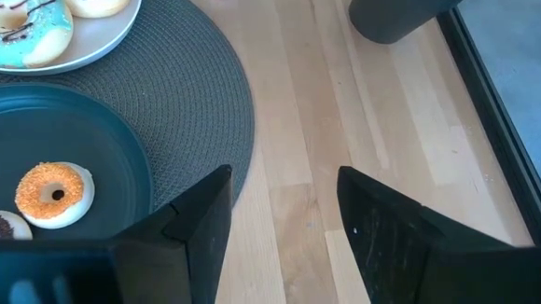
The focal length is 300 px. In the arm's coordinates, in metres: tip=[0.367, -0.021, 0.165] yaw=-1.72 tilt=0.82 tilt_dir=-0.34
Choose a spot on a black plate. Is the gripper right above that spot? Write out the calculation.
Black plate: pixel (15, 141)
Going straight down, the gripper lands at: (230, 240)
Error right in the image ≈ -0.180 m
Error up in the image ≈ 0.069 m
Image right, in the arm's axes = (cos(yaw), sin(yaw)) = (cos(-1.72), sin(-1.72)) = (-0.149, -0.989)
Image up, in the arm's axes = (-sin(yaw), cos(yaw)) = (0.989, -0.149)
Move = error right × image right + error up × image up = -0.180 × (-0.149, -0.989) + 0.069 × (0.989, -0.149) = (0.095, 0.168) m
New position = tip + move = (0.367, -0.021) + (0.095, 0.168) = (0.462, 0.147) m
Distance to move = √(0.095² + 0.168²) = 0.193 m
Lined up (within 0.02 m)? 0.193 ≥ 0.02, so no
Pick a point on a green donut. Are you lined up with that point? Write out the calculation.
Green donut: pixel (16, 25)
Going straight down, the gripper lands at: (230, 240)
Error right in the image ≈ -0.193 m
Error up in the image ≈ 0.161 m
Image right, in the arm's axes = (cos(yaw), sin(yaw)) = (cos(-1.72), sin(-1.72)) = (-0.149, -0.989)
Image up, in the arm's axes = (-sin(yaw), cos(yaw)) = (0.989, -0.149)
Move = error right × image right + error up × image up = -0.193 × (-0.149, -0.989) + 0.161 × (0.989, -0.149) = (0.188, 0.167) m
New position = tip + move = (0.367, -0.021) + (0.188, 0.167) = (0.555, 0.146) m
Distance to move = √(0.188² + 0.167²) = 0.251 m
Lined up (within 0.02 m)? 0.251 ≥ 0.02, so no
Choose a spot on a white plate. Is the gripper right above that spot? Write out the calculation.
White plate: pixel (99, 37)
Going straight down, the gripper lands at: (230, 240)
Error right in the image ≈ -0.139 m
Error up in the image ≈ 0.181 m
Image right, in the arm's axes = (cos(yaw), sin(yaw)) = (cos(-1.72), sin(-1.72)) = (-0.149, -0.989)
Image up, in the arm's axes = (-sin(yaw), cos(yaw)) = (0.989, -0.149)
Move = error right × image right + error up × image up = -0.139 × (-0.149, -0.989) + 0.181 × (0.989, -0.149) = (0.200, 0.111) m
New position = tip + move = (0.367, -0.021) + (0.200, 0.111) = (0.567, 0.090) m
Distance to move = √(0.200² + 0.111²) = 0.229 m
Lined up (within 0.02 m)? 0.229 ≥ 0.02, so no
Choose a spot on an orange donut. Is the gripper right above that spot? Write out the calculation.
Orange donut: pixel (54, 193)
Going straight down, the gripper lands at: (230, 240)
Error right in the image ≈ -0.138 m
Error up in the image ≈ 0.027 m
Image right, in the arm's axes = (cos(yaw), sin(yaw)) = (cos(-1.72), sin(-1.72)) = (-0.149, -0.989)
Image up, in the arm's axes = (-sin(yaw), cos(yaw)) = (0.989, -0.149)
Move = error right × image right + error up × image up = -0.138 × (-0.149, -0.989) + 0.027 × (0.989, -0.149) = (0.047, 0.132) m
New position = tip + move = (0.367, -0.021) + (0.047, 0.132) = (0.414, 0.111) m
Distance to move = √(0.047² + 0.132²) = 0.140 m
Lined up (within 0.02 m)? 0.140 ≥ 0.02, so no
